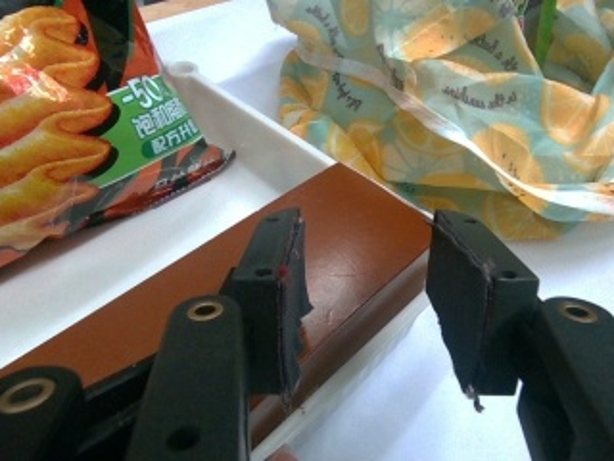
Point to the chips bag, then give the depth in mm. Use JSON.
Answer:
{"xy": [27, 135], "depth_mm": 147}

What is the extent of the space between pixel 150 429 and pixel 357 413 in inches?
4.50

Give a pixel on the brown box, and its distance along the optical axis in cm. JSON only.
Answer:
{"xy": [354, 231], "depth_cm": 13.2}

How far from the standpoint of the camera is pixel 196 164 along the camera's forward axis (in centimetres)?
21.1

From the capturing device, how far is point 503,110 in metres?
0.164

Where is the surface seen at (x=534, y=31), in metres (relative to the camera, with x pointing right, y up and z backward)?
(0.157, 0.137, -0.279)

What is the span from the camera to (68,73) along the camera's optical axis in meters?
0.152

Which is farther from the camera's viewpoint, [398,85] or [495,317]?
[398,85]

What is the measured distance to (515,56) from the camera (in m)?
0.164

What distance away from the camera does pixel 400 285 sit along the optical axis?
12.6 cm

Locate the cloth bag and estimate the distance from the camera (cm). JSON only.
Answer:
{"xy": [497, 125], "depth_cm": 16.4}

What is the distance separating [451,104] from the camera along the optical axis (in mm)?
162

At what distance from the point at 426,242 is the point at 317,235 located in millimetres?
34

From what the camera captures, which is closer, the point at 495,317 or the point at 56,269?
the point at 495,317

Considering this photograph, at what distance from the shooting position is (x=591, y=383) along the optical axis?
0.050m

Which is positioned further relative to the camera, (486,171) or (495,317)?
(486,171)

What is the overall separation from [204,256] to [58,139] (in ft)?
0.293

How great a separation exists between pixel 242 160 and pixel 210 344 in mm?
182

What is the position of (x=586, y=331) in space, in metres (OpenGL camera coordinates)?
(0.042, -0.015, -0.060)

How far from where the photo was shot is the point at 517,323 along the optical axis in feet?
0.224
